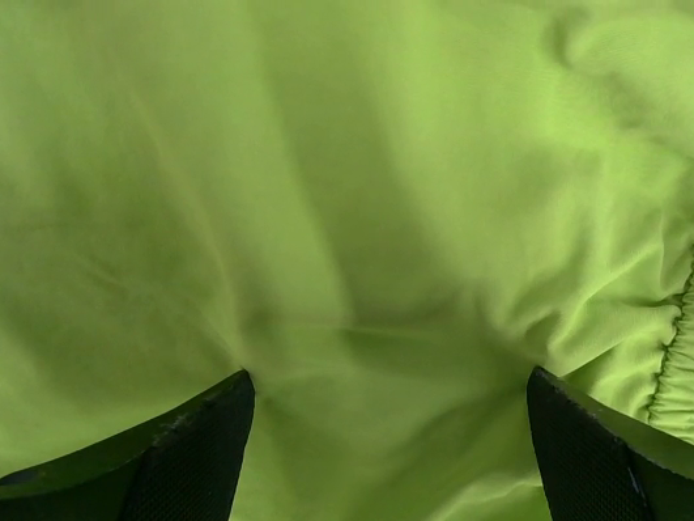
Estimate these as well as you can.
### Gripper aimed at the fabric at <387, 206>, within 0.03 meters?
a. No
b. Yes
a

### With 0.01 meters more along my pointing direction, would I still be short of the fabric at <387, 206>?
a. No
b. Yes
b

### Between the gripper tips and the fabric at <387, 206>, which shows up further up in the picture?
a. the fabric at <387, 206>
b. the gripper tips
a

